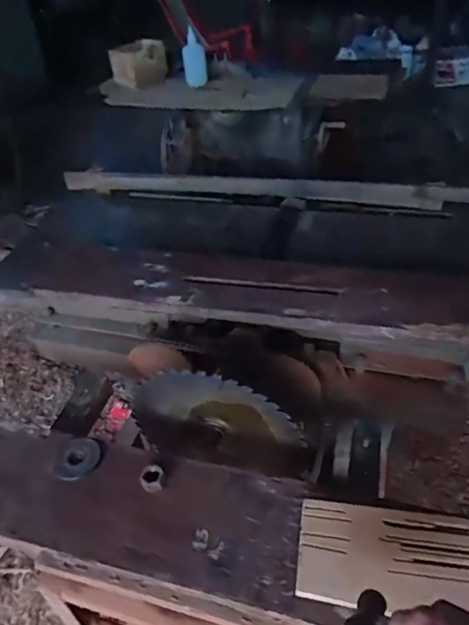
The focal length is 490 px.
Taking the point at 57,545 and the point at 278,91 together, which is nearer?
the point at 57,545

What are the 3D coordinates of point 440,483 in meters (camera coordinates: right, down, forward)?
(0.657, 0.544, 1.558)

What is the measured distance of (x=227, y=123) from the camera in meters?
1.87

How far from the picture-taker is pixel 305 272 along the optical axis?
3.651ft

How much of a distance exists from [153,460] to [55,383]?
1.45m

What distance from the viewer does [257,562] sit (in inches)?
25.52

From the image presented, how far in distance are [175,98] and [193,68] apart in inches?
4.80

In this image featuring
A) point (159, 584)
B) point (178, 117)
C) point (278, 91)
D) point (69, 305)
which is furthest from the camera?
point (178, 117)

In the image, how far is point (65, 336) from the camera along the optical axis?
121.1 centimetres

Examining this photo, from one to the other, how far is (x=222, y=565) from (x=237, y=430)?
0.24 m

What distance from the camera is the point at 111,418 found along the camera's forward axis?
1.92m

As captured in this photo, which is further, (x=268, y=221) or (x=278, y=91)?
(x=278, y=91)

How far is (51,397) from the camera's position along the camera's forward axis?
2017 mm

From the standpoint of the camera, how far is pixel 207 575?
25.23 inches

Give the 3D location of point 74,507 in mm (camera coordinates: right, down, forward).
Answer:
(-240, 292, 732)

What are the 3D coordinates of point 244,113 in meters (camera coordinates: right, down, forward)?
(0.038, -0.720, 1.766)

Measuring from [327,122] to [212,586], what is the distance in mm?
1858

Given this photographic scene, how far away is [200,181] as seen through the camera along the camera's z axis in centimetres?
155.1

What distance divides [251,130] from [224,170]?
1.681ft

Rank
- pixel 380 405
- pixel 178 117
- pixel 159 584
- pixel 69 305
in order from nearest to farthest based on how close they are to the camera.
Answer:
1. pixel 159 584
2. pixel 380 405
3. pixel 69 305
4. pixel 178 117

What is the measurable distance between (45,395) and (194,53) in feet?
4.75

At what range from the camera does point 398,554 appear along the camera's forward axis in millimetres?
620

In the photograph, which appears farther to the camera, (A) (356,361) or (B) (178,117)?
(B) (178,117)
